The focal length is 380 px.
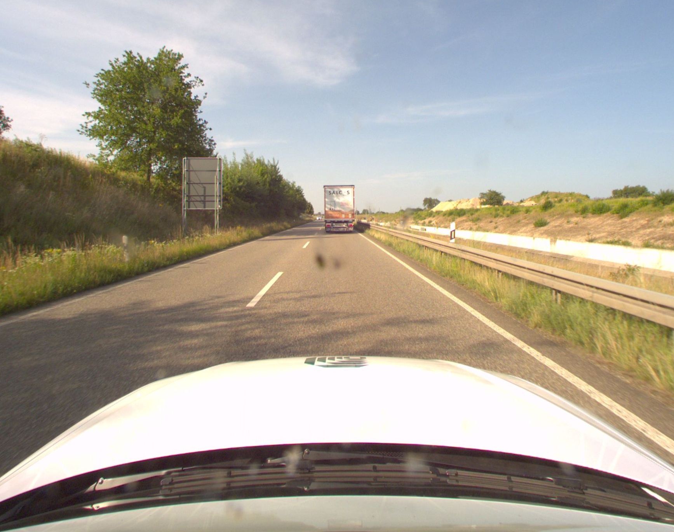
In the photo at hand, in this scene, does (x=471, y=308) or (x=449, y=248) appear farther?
(x=449, y=248)

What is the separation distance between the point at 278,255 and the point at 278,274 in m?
5.14

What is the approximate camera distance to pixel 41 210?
12928 millimetres

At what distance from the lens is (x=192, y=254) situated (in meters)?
14.5

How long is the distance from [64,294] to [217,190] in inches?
623

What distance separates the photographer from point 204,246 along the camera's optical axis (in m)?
16.5

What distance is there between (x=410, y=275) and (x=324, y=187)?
2153 centimetres

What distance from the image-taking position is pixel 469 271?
28.1 ft

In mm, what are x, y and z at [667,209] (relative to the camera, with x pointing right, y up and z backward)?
(47600, 8220, -54793)

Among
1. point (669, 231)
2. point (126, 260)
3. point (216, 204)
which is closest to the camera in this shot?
point (126, 260)

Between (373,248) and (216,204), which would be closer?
(373,248)

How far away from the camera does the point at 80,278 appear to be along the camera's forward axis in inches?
329

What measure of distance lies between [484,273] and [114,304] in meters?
7.23

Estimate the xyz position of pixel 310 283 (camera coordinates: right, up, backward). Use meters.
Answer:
(-0.62, -0.36, -8.72)

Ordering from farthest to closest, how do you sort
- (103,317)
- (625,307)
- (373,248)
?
(373,248) → (103,317) → (625,307)

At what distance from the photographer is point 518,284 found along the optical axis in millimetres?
7029

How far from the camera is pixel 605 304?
14.3 ft

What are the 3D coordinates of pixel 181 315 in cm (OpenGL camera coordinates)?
(-246, -74, -603)

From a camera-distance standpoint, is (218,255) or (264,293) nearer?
(264,293)

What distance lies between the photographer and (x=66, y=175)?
17.8 m

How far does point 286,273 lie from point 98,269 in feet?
15.2

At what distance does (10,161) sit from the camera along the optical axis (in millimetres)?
14962

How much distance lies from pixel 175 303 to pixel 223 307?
1067mm
